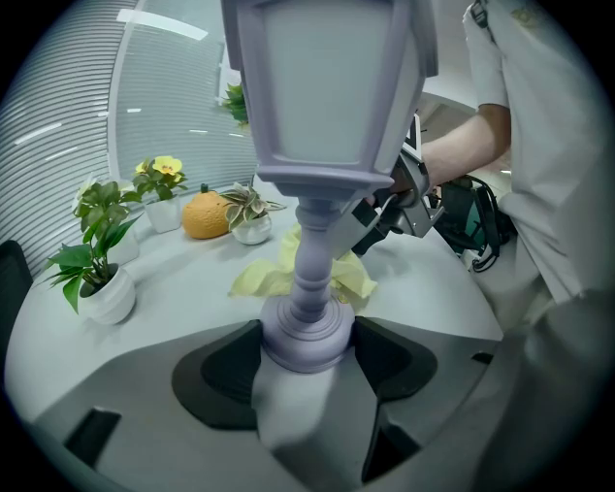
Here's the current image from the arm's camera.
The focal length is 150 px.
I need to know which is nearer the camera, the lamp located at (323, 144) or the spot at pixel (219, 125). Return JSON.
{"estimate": "lamp located at (323, 144)"}
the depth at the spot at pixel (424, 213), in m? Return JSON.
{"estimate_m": 0.136}
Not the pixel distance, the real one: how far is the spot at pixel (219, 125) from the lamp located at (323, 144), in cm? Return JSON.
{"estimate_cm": 100.8}
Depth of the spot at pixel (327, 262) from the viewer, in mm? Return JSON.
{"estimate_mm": 66}
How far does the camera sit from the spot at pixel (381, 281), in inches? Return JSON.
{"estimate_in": 6.3}
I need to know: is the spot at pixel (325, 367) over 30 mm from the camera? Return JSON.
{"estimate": true}
